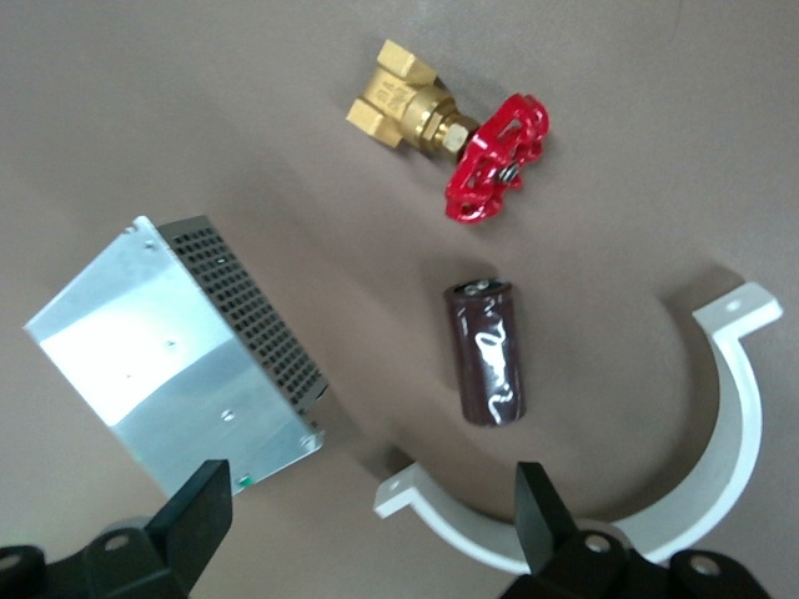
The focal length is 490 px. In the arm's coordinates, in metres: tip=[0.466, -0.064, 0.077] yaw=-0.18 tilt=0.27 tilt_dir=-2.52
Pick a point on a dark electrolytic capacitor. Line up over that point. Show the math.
Dark electrolytic capacitor: at (478, 305)
Where the gripper would land: (414, 380)
Offset right in the image ~ 0.033 m
Offset up in the image ~ 0.050 m
Image right, in the arm's axes = (cos(yaw), sin(yaw)) = (cos(-0.18), sin(-0.18)) = (0.984, -0.179)
Image up, in the arm's axes = (-sin(yaw), cos(yaw)) = (0.179, 0.984)
Move = offset right * image right + offset up * image up = 0.033 * (0.984, -0.179) + 0.050 * (0.179, 0.984) = (0.041, 0.043) m
Goal = tip + move = (0.466, -0.064) + (0.041, 0.043) = (0.507, -0.021) m
Distance to move = sqrt(0.041**2 + 0.043**2) = 0.059 m
Lined up before moving (within 0.02 m)? 0.059 >= 0.02, so no
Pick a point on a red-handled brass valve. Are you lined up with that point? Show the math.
Red-handled brass valve: at (401, 106)
Where the gripper would land: (414, 380)
Offset right in the image ~ 0.002 m
Offset up in the image ~ 0.127 m
Image right, in the arm's axes = (cos(yaw), sin(yaw)) = (cos(-0.18), sin(-0.18)) = (0.984, -0.179)
Image up, in the arm's axes = (-sin(yaw), cos(yaw)) = (0.179, 0.984)
Move = offset right * image right + offset up * image up = 0.002 * (0.984, -0.179) + 0.127 * (0.179, 0.984) = (0.025, 0.125) m
Goal = tip + move = (0.466, -0.064) + (0.025, 0.125) = (0.491, 0.061) m
Distance to move = sqrt(0.025**2 + 0.125**2) = 0.127 m
Lined up (within 0.02 m)? 0.127 >= 0.02, so no
